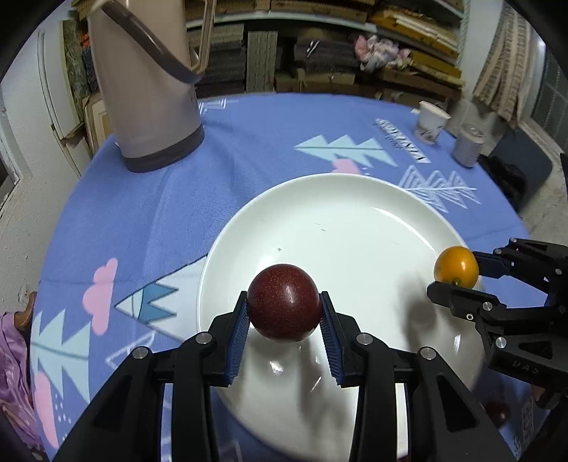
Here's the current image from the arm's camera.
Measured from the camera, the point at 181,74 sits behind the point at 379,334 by 40 millimetres.
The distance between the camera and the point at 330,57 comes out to 881 millimetres.
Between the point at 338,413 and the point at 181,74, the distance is 389 millimetres.
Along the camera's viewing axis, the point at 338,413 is 120 millimetres out.
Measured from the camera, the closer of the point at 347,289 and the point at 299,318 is the point at 299,318.
